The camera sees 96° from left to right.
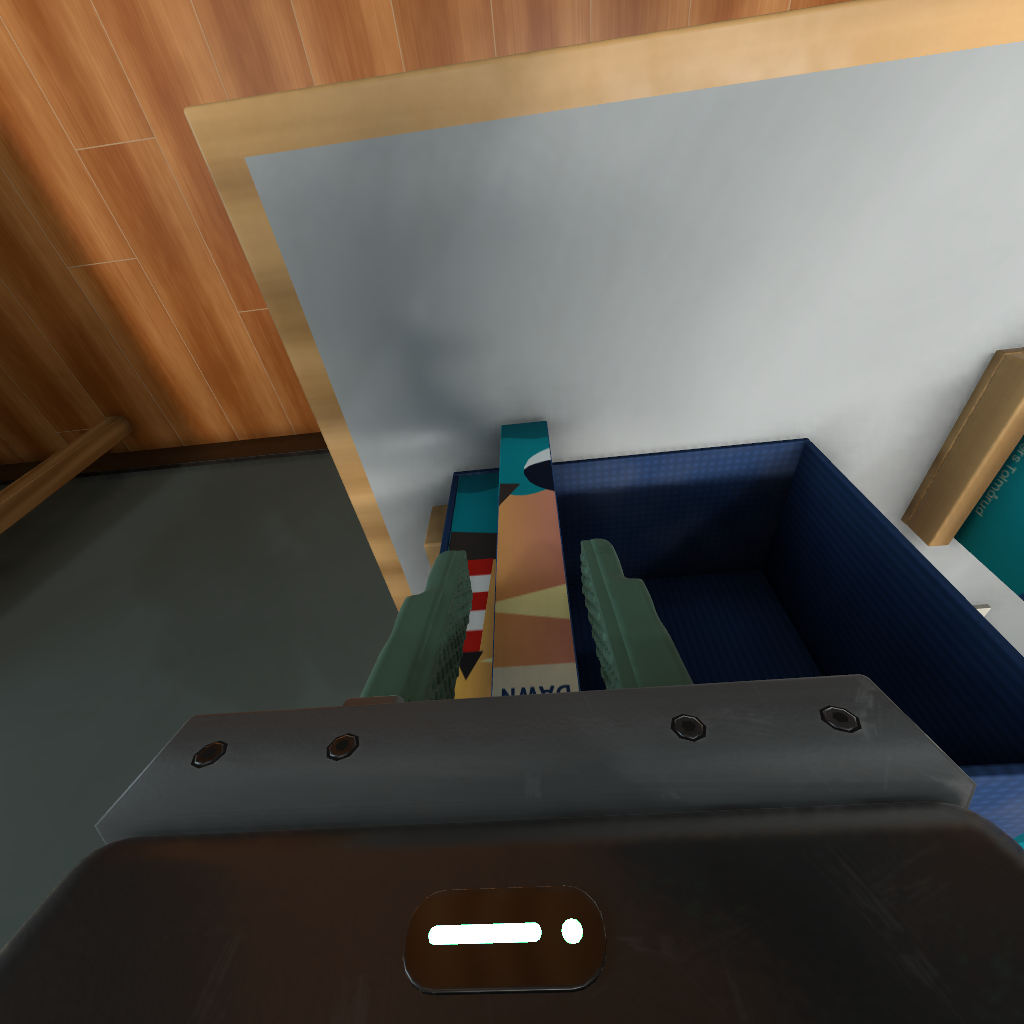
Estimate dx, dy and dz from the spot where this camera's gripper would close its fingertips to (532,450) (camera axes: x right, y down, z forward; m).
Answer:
(0.006, -0.053, 0.078)

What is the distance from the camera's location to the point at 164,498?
101.5 centimetres

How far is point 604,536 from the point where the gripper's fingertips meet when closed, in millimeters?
172

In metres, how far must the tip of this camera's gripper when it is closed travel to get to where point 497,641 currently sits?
0.027

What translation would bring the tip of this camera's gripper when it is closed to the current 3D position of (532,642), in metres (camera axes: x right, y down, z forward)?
(0.002, 0.022, -0.013)

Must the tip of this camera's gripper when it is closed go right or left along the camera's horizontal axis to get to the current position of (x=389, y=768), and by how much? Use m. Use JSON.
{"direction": "left", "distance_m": 0.022}

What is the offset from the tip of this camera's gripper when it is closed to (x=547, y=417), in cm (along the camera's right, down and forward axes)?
(1.6, -7.6, 10.5)

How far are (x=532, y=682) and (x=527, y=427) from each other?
158 millimetres

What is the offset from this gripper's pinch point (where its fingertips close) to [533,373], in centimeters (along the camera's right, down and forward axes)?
(0.7, -9.7, 8.8)

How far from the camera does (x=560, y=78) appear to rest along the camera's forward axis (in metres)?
0.176

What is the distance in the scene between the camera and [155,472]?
111.3 centimetres

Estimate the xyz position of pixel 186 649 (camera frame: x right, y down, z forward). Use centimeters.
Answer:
(-48.5, 20.5, 67.8)

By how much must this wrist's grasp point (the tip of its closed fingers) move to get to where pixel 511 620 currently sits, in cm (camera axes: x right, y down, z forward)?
(-0.5, 1.7, -0.5)

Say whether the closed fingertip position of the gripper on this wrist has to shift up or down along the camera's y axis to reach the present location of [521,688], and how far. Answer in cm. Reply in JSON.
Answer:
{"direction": "down", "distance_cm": 3.3}

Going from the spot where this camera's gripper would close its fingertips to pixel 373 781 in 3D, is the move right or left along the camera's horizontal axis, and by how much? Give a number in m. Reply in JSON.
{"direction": "left", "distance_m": 0.023}

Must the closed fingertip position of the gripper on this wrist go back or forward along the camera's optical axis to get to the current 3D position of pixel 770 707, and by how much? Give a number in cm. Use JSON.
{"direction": "back", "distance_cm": 9.6}

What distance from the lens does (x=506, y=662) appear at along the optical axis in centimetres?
14.5

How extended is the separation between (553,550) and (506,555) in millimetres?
19

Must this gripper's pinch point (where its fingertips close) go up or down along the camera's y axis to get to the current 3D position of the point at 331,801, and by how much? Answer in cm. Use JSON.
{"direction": "down", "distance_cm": 1.7}
